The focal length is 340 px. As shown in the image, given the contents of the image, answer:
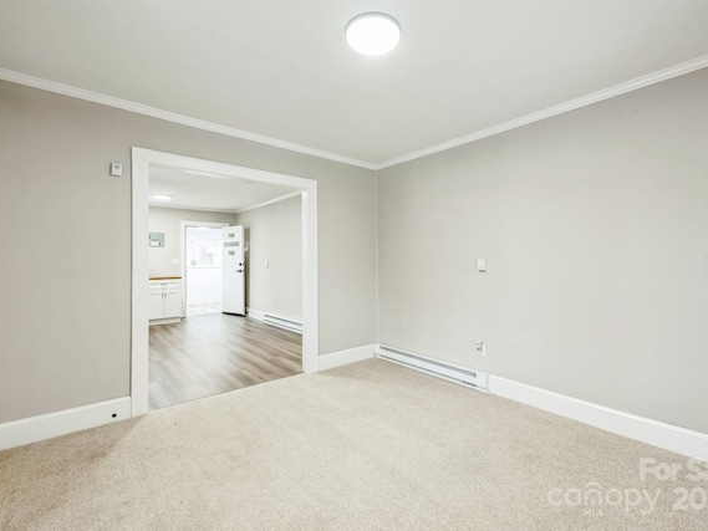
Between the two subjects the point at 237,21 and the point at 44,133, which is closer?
the point at 237,21

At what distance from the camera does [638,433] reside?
2.27 meters

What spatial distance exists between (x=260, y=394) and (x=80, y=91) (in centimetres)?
285

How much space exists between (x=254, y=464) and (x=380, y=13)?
8.82ft

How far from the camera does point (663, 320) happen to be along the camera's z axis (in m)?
2.22

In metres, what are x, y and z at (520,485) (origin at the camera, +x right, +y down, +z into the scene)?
(0.94, 1.24, 1.85)

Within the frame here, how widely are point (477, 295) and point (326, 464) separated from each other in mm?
2103

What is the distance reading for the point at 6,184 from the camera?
2416mm

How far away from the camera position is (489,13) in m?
1.71

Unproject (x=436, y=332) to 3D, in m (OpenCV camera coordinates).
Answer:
(0.94, 0.76, 3.76)

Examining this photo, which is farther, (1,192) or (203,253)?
(203,253)

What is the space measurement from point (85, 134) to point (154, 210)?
211 inches

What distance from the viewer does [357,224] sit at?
4342mm

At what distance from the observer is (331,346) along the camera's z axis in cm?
407

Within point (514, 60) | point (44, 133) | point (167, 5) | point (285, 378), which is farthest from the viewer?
point (285, 378)

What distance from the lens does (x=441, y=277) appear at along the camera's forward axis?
12.2 feet

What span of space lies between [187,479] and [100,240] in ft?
6.14

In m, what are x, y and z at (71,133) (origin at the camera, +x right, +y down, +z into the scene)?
(-2.08, -0.98, 2.62)

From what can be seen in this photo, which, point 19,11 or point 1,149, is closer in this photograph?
point 19,11

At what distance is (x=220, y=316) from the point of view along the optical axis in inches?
313

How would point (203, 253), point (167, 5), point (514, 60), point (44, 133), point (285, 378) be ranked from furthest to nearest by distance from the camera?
point (203, 253) → point (285, 378) → point (44, 133) → point (514, 60) → point (167, 5)

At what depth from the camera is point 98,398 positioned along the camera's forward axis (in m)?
2.70

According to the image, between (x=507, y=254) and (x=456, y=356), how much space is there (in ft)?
3.98
